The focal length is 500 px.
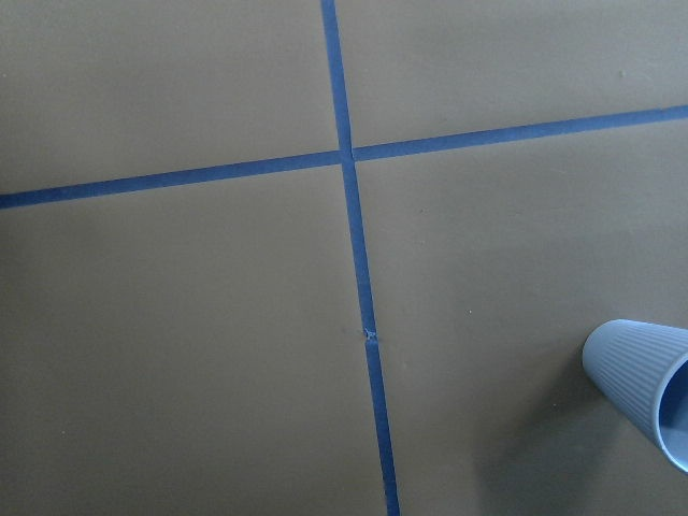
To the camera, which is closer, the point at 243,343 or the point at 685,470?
the point at 685,470

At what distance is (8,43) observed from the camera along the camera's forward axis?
1.129ft

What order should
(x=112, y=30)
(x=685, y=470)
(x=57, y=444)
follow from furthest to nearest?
(x=57, y=444) → (x=112, y=30) → (x=685, y=470)

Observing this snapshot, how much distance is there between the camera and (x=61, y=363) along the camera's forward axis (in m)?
0.365

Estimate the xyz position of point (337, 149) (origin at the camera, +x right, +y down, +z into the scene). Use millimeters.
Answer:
(-5, -80, 359)

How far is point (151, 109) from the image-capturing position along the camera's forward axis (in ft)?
1.154

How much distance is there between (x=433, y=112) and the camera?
14.15 inches

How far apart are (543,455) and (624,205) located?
0.653 feet

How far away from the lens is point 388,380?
1.233ft

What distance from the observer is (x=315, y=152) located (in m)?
0.359

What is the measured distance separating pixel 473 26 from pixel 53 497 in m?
0.464

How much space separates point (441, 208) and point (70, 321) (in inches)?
11.11

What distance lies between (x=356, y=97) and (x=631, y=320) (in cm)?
26.5

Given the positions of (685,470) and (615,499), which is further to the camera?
(615,499)

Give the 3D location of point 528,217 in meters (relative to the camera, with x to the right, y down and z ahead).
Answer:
(0.135, -0.032, 0.369)

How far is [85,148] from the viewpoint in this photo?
35.2cm

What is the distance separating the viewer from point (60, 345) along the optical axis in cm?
36.4

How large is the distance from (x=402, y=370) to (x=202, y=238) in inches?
6.96

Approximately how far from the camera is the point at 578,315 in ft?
1.237

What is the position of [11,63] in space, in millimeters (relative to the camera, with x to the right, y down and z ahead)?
(-232, -137, 345)

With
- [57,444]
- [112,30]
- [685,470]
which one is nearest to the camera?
[685,470]

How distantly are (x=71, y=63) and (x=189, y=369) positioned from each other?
231 mm

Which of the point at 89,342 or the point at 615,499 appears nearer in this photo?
the point at 89,342
